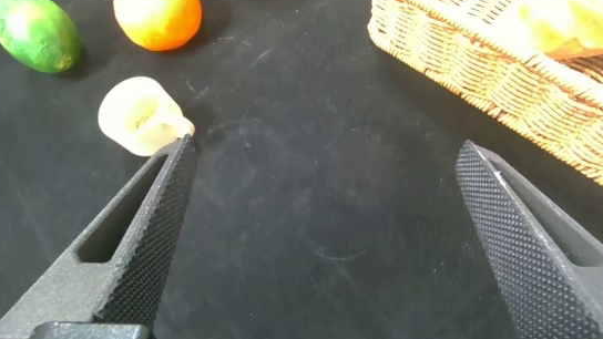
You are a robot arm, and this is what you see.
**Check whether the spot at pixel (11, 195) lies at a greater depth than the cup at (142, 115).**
yes

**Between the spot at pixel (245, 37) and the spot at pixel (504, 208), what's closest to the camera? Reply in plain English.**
I'd say the spot at pixel (504, 208).

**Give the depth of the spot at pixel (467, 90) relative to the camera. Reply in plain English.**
About 10.1 in.

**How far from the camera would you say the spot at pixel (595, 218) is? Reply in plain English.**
Looks like 8.7 in.

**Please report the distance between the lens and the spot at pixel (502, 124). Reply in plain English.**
I'd say 10.0 in.

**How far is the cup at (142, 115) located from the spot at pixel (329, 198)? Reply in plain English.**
~6.1 in

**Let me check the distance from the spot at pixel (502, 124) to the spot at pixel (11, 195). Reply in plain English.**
It's about 16.0 in.

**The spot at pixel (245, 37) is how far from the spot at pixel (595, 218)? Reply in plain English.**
The distance is about 11.7 in.

